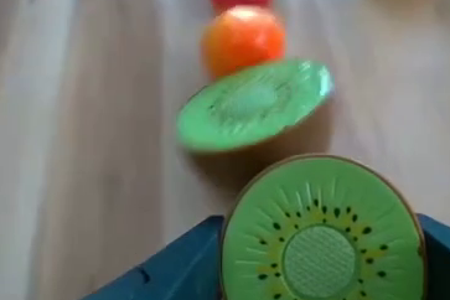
Prompt: With focus locked on the half kiwi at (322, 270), does the orange fruit at (243, 42) sit in front of the focus or behind the focus?
A: behind the focus
B: in front of the focus
Response: A

Prompt: A person facing toward the camera: which side of the round brown skin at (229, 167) is the half kiwi on for them, right or left?
A: left
B: right
Response: A

Prompt: Keeping the half kiwi visible while masking the orange fruit at (243, 42), from which side of the image should a card slide in: left or right?
A: right
B: left
Response: B

Prompt: Suppose a haze effect is added that grows stronger toward the top of the picture; which of the orange fruit at (243, 42) or the round brown skin looks hazier?
A: the orange fruit
B: the round brown skin
Response: A

